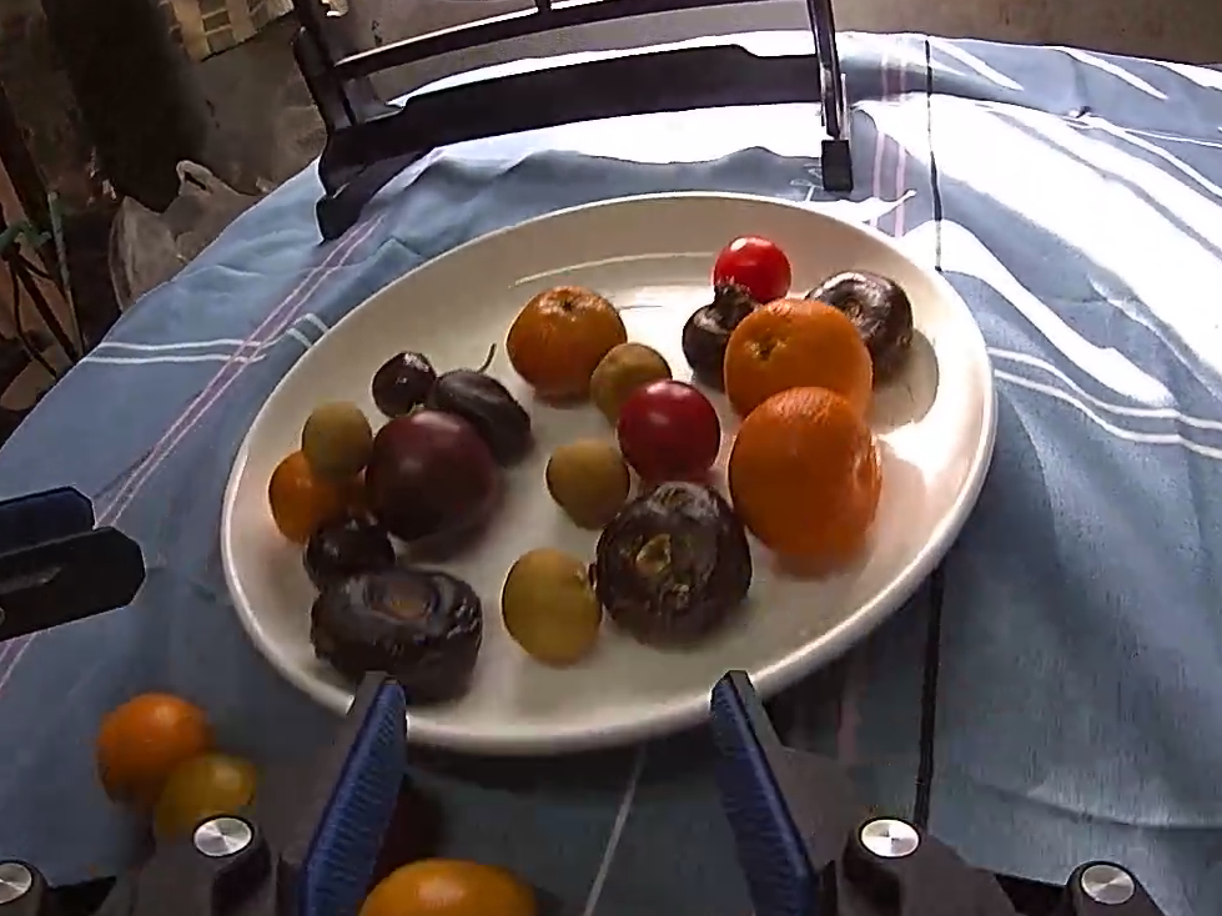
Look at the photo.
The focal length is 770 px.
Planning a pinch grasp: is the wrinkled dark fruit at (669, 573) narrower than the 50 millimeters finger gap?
yep

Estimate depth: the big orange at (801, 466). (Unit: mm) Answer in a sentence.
The camera's distance to the big orange at (801, 466) comes out to 181 millimeters.

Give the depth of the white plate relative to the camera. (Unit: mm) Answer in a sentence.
The depth of the white plate is 322 millimeters.

